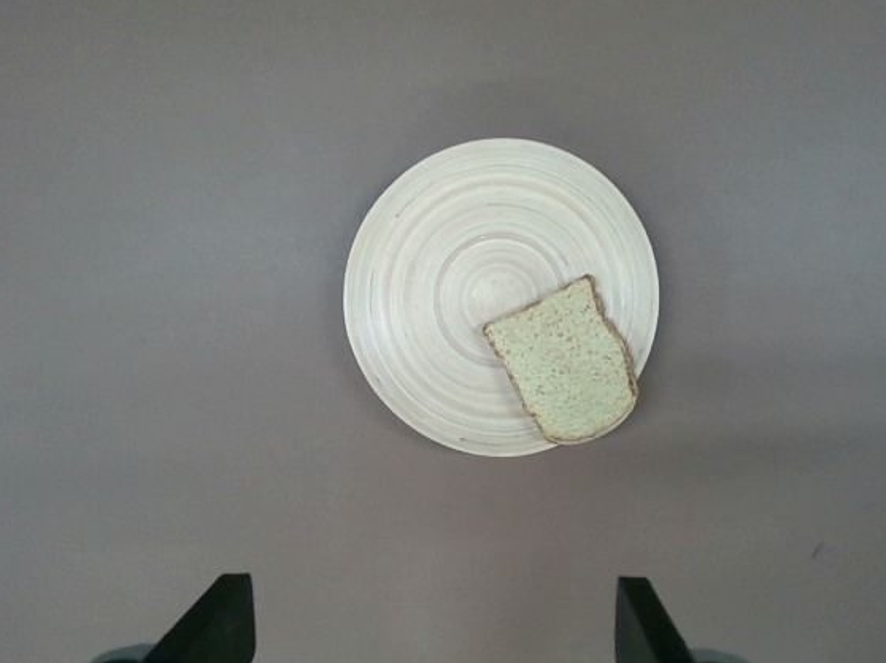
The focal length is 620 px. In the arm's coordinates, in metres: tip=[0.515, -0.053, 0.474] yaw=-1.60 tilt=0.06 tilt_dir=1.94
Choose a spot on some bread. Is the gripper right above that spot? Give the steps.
Bread: at (566, 359)
Going straight down, the gripper lands at: (488, 391)
Gap right in the image ≈ 0.074 m
Gap up in the image ≈ 0.034 m
Image right, in the arm's axes = (cos(yaw), sin(yaw)) = (cos(-1.60), sin(-1.60)) = (-0.029, -1.000)
Image up, in the arm's axes = (-sin(yaw), cos(yaw)) = (1.000, -0.029)
Move = gap right × image right + gap up × image up = 0.074 × (-0.029, -1.000) + 0.034 × (1.000, -0.029) = (0.032, -0.075) m
New position = tip + move = (0.515, -0.053) + (0.032, -0.075) = (0.547, -0.128) m
Length of the move = √(0.032² + (-0.075)²) = 0.082 m
Lined up (within 0.02 m)? 0.082 ≥ 0.02, so no
